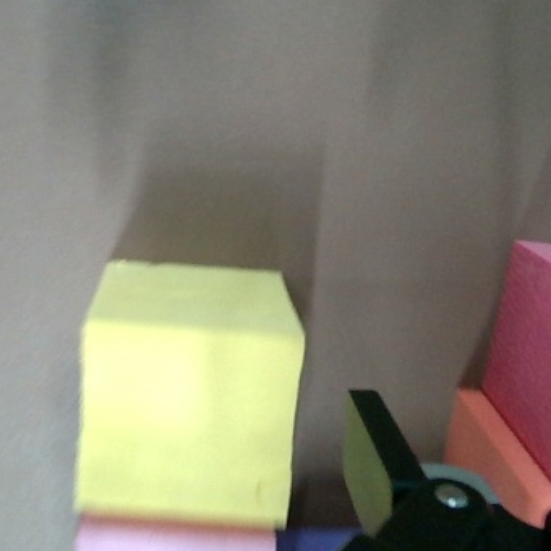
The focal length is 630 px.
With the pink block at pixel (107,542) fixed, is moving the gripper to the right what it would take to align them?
No

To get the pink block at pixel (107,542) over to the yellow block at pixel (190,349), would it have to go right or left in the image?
right

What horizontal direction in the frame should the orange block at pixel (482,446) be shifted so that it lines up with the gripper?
left

